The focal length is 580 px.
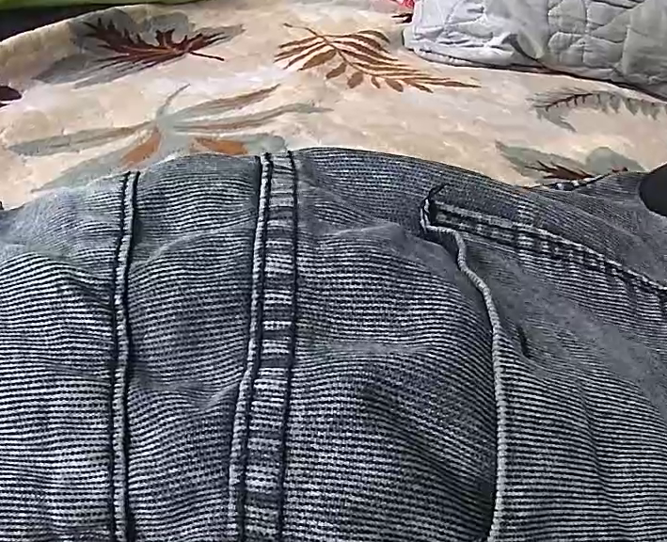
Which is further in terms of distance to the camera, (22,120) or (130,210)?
(22,120)

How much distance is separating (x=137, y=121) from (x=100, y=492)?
0.901 feet

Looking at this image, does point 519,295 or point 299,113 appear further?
point 299,113

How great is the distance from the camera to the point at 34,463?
9.7cm

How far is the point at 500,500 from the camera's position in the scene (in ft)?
0.33

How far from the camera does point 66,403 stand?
0.347 feet

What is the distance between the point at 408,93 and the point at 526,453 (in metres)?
0.32

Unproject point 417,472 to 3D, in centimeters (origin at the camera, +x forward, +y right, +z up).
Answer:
(9.8, 1.6, -3.6)

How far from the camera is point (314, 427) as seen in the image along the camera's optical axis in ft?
0.34

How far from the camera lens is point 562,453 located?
109 mm

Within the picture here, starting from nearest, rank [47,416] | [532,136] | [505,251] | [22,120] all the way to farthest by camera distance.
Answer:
[47,416], [505,251], [22,120], [532,136]

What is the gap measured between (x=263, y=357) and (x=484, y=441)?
4.7 centimetres

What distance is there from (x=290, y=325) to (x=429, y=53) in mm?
417

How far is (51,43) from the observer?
396mm

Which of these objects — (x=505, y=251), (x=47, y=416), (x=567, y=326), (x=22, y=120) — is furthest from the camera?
(x=22, y=120)

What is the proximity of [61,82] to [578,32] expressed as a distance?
428 millimetres

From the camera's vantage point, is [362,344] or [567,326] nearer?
[362,344]

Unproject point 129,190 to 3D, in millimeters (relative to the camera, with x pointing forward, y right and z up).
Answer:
(153, -55, 24)

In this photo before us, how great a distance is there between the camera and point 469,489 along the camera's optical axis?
0.326 ft

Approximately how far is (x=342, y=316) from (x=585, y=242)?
0.10m

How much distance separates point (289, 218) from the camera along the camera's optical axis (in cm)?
14.4

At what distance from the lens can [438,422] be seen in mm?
106

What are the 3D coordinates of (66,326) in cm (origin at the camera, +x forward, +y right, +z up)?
(11.8, -5.9, -1.0)
